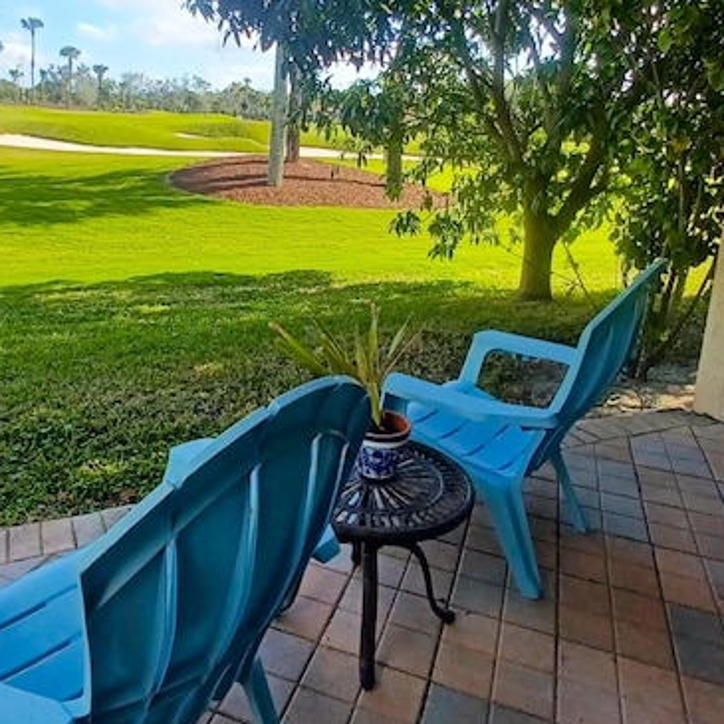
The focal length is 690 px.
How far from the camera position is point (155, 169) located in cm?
1579

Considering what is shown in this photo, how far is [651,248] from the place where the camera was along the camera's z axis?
3821mm

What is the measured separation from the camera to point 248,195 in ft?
40.4

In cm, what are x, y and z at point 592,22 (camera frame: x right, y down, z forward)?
(128, -189, 373)

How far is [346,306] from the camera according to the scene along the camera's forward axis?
5413 mm

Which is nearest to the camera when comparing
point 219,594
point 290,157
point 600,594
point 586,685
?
point 219,594

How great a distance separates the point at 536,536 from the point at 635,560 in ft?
0.92

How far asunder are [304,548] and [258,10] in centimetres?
441

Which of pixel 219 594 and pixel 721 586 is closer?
pixel 219 594

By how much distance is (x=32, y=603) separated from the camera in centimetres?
133

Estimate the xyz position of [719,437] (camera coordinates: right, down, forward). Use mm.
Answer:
(1487, 286, 3156)

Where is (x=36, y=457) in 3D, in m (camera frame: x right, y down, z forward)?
(-1.29, 0.36, 2.71)

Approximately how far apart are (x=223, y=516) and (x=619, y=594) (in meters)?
1.50

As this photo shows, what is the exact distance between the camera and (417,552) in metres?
1.77

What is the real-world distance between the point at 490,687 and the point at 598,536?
2.57 feet

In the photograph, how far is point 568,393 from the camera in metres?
1.95

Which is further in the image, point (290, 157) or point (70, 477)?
point (290, 157)

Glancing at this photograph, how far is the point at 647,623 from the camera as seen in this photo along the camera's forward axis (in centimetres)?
200

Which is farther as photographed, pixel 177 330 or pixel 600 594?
pixel 177 330

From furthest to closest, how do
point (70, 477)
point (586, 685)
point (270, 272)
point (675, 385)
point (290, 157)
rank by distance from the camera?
point (290, 157), point (270, 272), point (675, 385), point (70, 477), point (586, 685)

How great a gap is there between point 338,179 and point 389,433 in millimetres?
12832

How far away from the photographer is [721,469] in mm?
2872

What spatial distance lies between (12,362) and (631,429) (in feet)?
10.6
